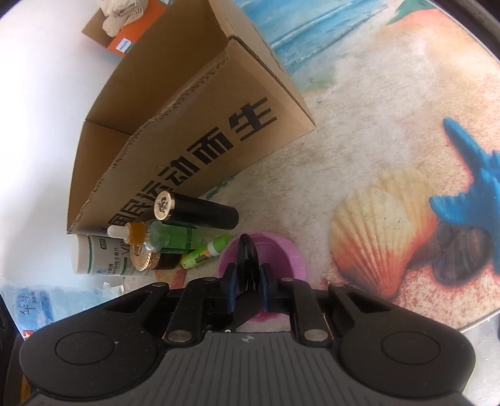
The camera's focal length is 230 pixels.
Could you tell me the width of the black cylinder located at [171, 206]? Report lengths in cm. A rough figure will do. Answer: 2 cm
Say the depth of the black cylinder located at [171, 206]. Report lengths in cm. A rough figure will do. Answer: 16 cm
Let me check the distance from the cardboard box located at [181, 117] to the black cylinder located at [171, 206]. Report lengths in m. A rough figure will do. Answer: 0.06 m
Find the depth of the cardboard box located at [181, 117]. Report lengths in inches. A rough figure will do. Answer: 5 in
